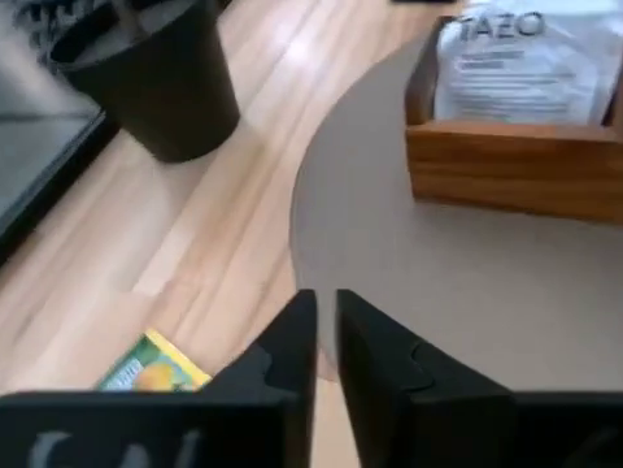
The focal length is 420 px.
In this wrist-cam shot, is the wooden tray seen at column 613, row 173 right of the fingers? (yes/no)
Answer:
Yes
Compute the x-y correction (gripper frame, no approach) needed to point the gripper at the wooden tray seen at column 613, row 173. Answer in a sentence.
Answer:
To center the wooden tray seen at column 613, row 173 on the tool axis, the gripper moves 0.120 m right and 0.023 m up.
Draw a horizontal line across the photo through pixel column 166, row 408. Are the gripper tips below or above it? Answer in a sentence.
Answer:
The gripper tips appear above pixel column 166, row 408 in the photo.
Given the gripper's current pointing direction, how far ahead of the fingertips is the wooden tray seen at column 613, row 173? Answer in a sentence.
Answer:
The approach depth from the fingertips to the wooden tray seen at column 613, row 173 is about 0.070 m.
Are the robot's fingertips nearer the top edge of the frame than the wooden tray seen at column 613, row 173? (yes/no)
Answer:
No.
